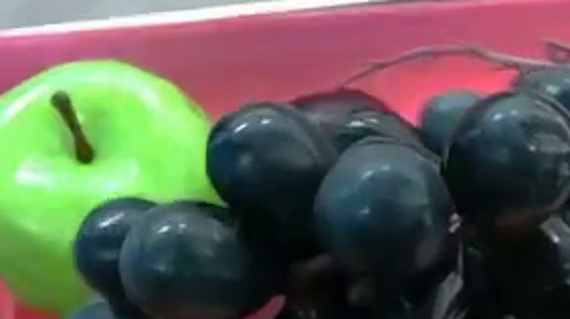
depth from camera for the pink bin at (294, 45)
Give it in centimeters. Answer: 22.1 centimeters
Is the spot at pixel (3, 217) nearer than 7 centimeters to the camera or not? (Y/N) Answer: N
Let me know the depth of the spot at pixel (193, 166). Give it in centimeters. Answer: 18.9 centimeters
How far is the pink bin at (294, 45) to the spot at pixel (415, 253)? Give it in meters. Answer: 0.138 meters
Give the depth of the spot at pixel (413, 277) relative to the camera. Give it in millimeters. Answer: 96 millimeters
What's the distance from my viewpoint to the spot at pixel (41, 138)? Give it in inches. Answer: 7.3 inches
